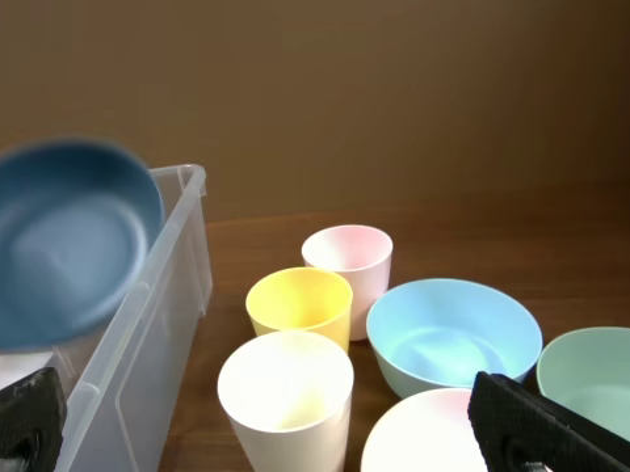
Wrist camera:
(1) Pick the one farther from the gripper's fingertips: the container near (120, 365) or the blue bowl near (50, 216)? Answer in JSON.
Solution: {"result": "blue bowl"}
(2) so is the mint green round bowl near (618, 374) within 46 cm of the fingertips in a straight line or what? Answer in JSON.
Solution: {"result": true}
